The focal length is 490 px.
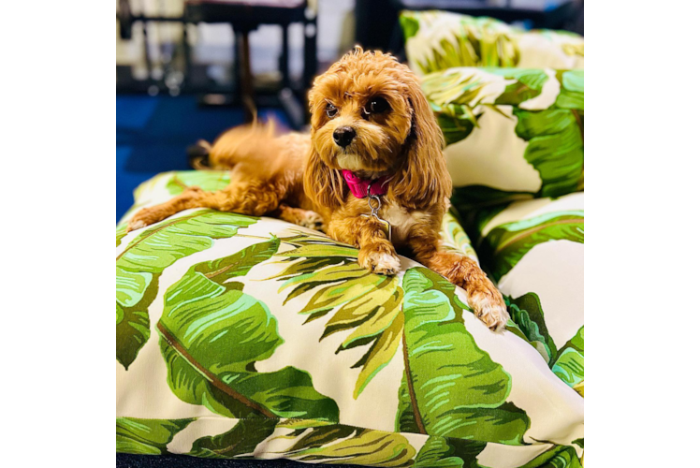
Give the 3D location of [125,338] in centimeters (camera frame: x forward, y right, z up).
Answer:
(71, -32, -15)

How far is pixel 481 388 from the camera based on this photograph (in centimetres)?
67

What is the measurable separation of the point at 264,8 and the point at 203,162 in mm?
1299

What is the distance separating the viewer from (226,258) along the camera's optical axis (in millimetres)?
795

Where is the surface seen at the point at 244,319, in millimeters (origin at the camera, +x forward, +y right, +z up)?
(712, -152, -123)

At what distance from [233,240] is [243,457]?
342mm

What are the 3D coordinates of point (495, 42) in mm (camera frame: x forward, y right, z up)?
(1515, 446, 586)

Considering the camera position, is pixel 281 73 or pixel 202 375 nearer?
pixel 202 375

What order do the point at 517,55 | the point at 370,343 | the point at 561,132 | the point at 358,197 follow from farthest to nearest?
the point at 517,55
the point at 561,132
the point at 358,197
the point at 370,343

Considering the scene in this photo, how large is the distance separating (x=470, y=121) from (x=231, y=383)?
2.72 feet

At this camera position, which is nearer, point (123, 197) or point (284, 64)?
point (123, 197)

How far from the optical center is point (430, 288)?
0.77 meters

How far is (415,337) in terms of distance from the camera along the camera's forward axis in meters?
0.70

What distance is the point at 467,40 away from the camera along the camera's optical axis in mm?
1518

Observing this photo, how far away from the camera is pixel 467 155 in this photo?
1216 mm

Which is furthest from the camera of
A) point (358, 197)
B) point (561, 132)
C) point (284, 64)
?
point (284, 64)

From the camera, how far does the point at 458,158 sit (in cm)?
122

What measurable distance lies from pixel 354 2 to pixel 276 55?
1.17 m

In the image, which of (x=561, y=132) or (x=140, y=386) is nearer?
(x=140, y=386)

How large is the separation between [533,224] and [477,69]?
0.44 metres

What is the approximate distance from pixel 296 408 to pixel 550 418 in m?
0.35

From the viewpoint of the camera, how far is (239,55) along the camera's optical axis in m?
3.35

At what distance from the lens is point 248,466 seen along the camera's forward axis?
0.73 meters
